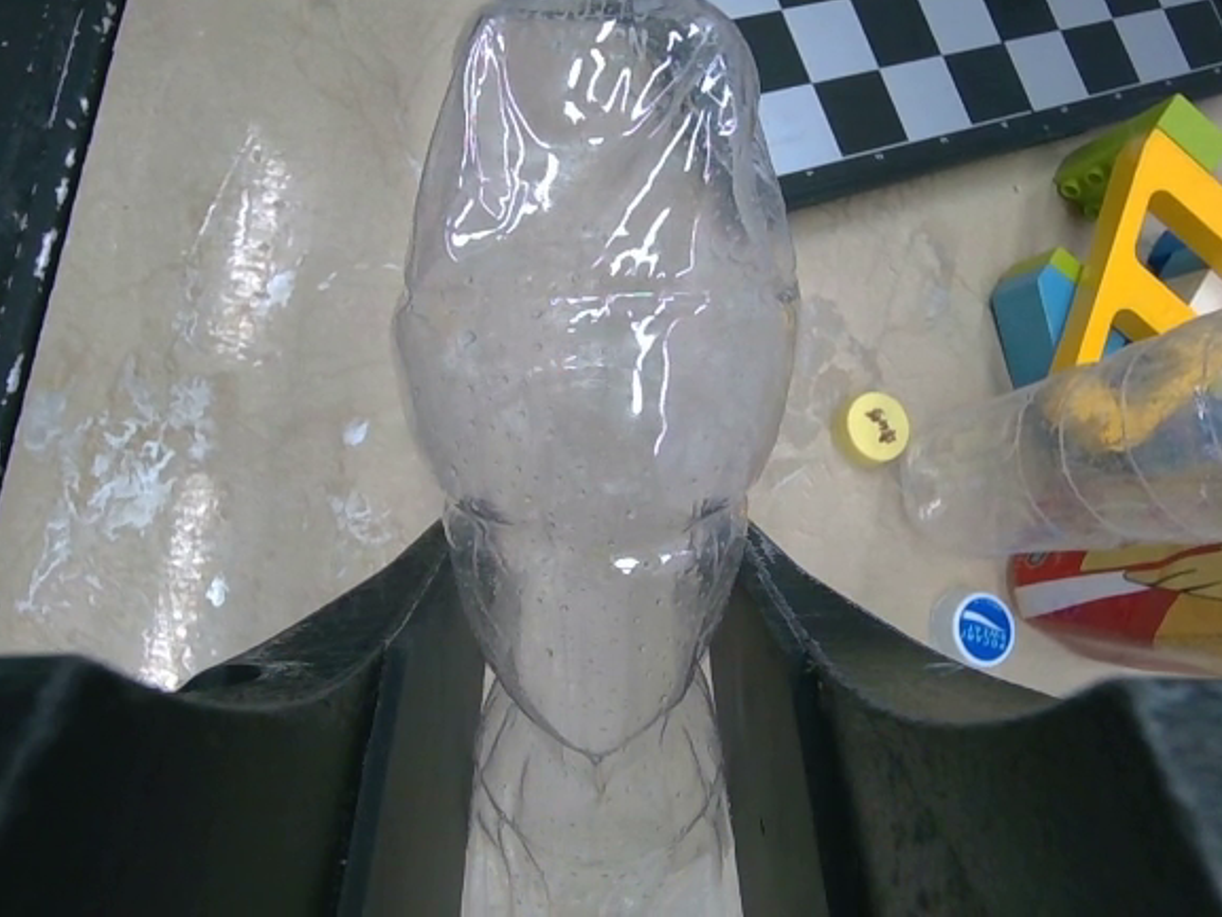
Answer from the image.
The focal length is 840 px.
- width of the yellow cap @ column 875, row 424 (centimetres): 2.9
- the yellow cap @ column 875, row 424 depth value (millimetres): 340
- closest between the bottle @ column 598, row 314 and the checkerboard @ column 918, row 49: bottle
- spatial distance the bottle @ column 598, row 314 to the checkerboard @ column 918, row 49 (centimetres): 35.1
